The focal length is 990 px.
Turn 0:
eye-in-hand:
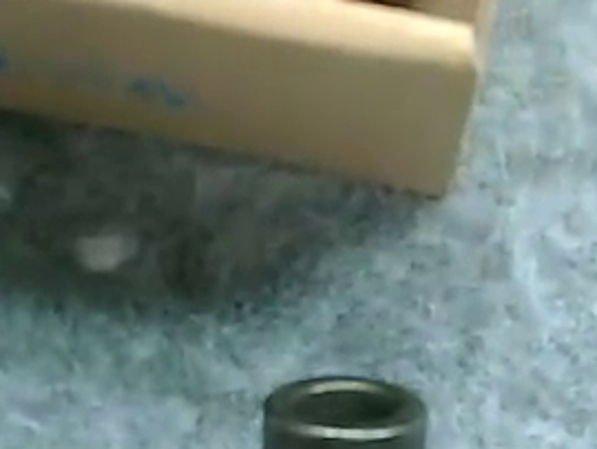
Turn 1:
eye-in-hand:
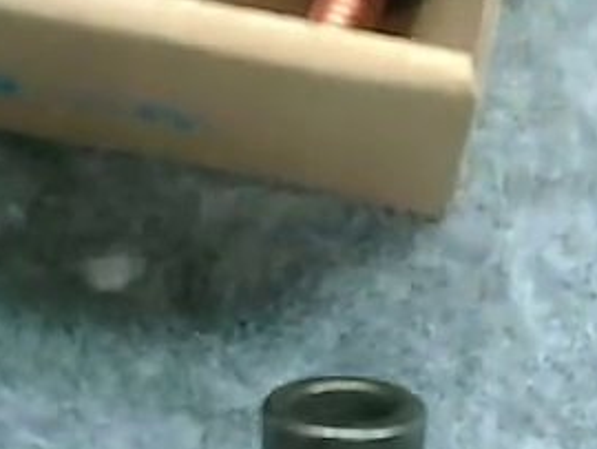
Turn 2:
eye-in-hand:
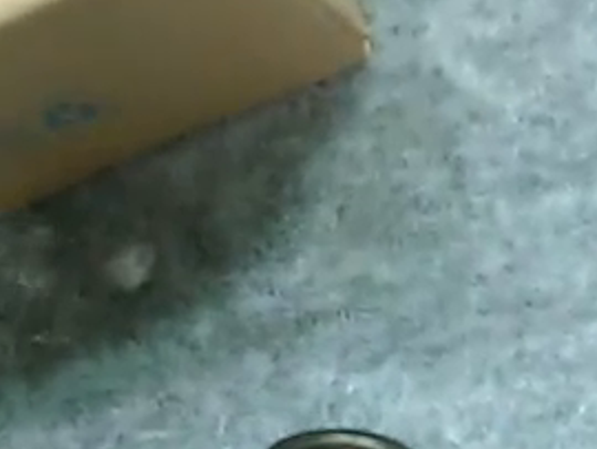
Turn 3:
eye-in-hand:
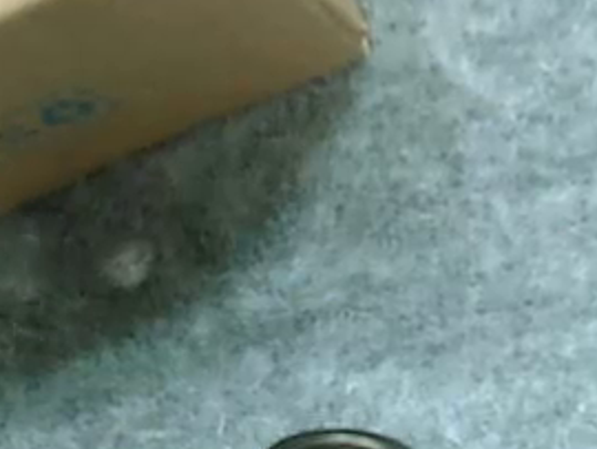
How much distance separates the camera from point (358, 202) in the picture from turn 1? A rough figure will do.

Point (358, 202) in the picture from turn 1 sits about 0.15 m away.

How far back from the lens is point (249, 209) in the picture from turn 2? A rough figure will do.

It's 0.16 m away.

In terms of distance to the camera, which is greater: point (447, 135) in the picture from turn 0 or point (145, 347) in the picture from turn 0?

The farther one is point (145, 347) in the picture from turn 0.

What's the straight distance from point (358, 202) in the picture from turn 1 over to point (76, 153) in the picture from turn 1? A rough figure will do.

It's about 0.04 m.

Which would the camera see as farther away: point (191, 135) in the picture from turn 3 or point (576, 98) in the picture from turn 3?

It would be point (191, 135) in the picture from turn 3.

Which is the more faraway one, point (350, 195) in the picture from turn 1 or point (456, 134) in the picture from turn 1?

Farther: point (350, 195) in the picture from turn 1

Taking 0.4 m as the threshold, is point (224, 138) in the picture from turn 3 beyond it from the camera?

no

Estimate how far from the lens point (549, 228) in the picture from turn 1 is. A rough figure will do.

Maybe 0.15 m.

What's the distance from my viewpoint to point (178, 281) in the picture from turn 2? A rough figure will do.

Estimated at 0.16 m.

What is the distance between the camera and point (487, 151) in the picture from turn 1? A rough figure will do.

About 0.15 m from the camera.

